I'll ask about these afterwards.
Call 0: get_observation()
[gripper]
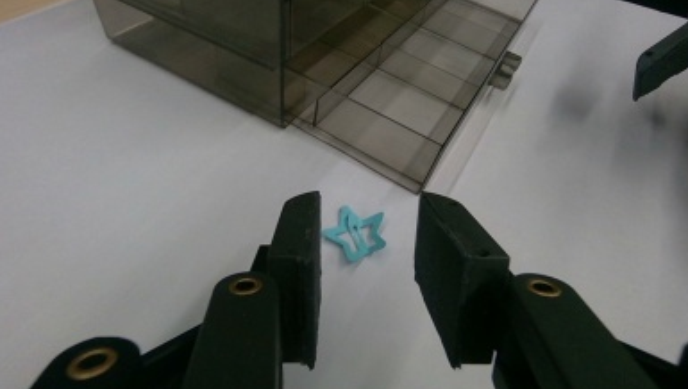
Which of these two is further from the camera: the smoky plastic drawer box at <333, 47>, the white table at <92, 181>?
smoky plastic drawer box
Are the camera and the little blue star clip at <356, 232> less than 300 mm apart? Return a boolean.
true
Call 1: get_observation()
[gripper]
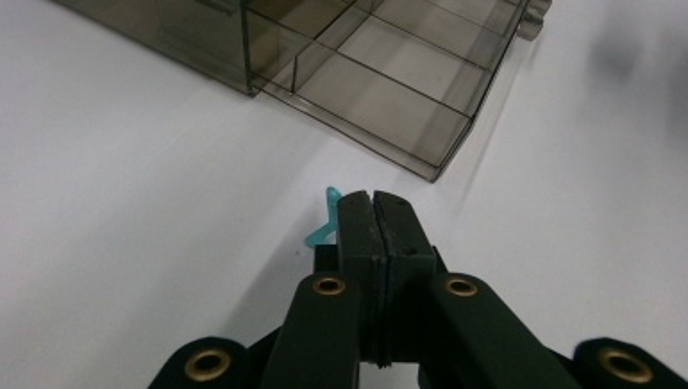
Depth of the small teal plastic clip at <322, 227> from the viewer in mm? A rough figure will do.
128
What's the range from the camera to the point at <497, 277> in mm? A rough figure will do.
128
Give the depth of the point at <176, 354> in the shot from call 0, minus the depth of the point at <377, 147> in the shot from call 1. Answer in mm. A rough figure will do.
-89
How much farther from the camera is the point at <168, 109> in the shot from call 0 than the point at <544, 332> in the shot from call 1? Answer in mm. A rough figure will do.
85
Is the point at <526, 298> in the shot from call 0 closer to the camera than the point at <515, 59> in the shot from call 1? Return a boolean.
true
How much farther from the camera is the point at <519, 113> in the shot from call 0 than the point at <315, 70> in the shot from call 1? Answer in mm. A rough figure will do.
82
